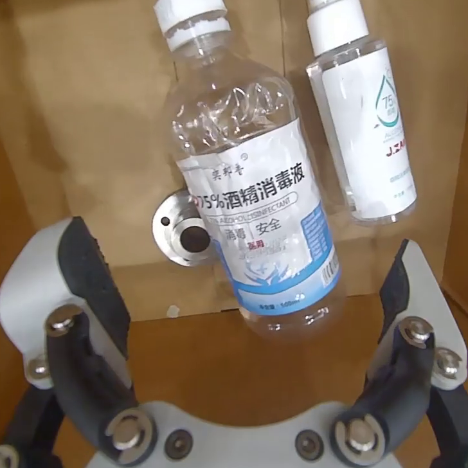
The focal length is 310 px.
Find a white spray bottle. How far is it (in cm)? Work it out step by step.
Pixel: (361, 97)
Opposite edges: (313, 92), (391, 69)
Size in pixels = √((391 - 313)² + (92 - 69)²) = 81 px
Real size ≈ 3.9 cm
Distance from the camera = focal length × real size / size in pixels = 310 × 3.9 / 81 = 14.9 cm
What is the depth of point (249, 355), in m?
0.202
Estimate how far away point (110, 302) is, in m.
0.104
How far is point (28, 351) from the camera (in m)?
0.081
